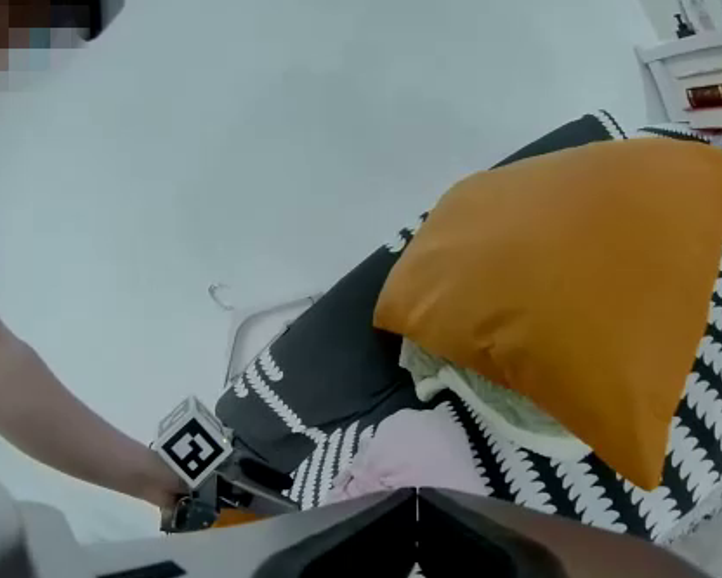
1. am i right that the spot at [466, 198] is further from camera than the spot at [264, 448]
No.
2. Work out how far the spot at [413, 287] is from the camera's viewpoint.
15.6 inches.
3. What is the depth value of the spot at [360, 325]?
26.0 inches.
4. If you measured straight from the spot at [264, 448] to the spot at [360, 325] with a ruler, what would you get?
19.6 inches.
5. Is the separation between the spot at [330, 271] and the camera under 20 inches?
No.
